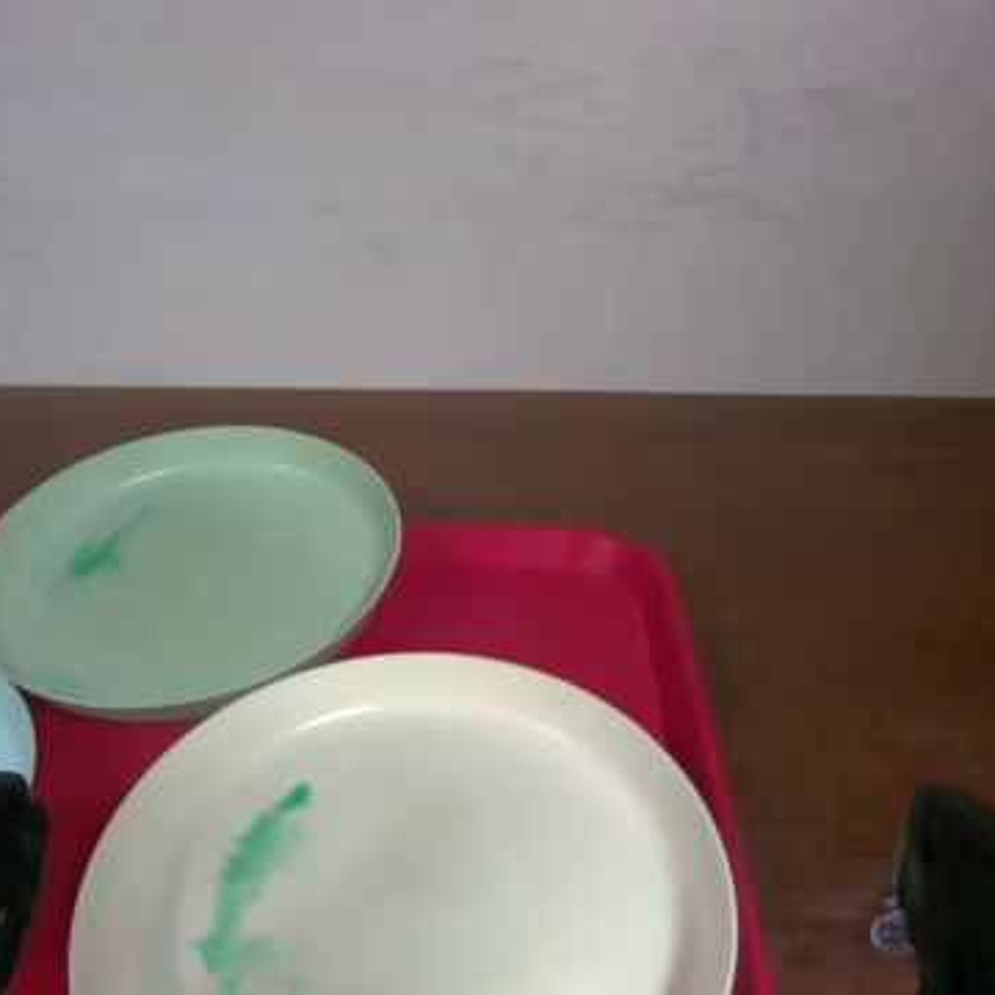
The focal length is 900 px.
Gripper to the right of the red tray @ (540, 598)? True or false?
False.
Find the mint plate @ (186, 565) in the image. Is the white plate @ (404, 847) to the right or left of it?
Right.
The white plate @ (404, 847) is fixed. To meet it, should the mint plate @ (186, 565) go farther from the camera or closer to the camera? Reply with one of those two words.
Closer.
